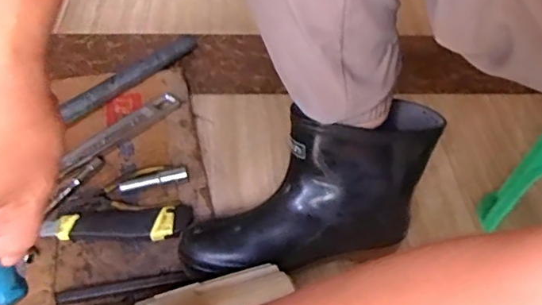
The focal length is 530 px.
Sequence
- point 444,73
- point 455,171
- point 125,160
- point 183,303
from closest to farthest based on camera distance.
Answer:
point 183,303
point 125,160
point 455,171
point 444,73

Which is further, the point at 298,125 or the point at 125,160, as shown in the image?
the point at 125,160

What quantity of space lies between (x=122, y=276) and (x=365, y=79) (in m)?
0.319

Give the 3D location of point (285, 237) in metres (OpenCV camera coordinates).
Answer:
(0.014, 0.083, 0.521)

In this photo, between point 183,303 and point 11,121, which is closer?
point 11,121

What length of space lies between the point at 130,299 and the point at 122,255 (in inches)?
2.04

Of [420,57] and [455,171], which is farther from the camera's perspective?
[420,57]

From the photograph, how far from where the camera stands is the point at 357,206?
525mm

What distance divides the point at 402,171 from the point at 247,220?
0.523ft

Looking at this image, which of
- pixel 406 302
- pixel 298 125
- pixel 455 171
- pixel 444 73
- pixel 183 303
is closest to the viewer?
pixel 406 302

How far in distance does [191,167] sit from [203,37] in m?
0.304

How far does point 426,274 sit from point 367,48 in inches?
9.57

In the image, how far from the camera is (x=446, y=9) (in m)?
0.344

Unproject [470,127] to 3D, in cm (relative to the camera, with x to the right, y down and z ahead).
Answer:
(28.6, -3.6, 75.7)

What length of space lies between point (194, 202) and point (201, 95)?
8.02 inches

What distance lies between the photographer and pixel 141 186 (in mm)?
622

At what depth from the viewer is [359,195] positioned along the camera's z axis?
1.705ft

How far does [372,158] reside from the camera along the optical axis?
1.649 ft

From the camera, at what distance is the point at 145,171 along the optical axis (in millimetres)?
641

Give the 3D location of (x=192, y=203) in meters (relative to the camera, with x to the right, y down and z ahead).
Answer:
(-0.092, 0.060, 0.622)

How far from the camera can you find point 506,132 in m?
0.735

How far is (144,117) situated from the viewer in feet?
2.291

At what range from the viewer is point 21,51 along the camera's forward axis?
0.217 metres
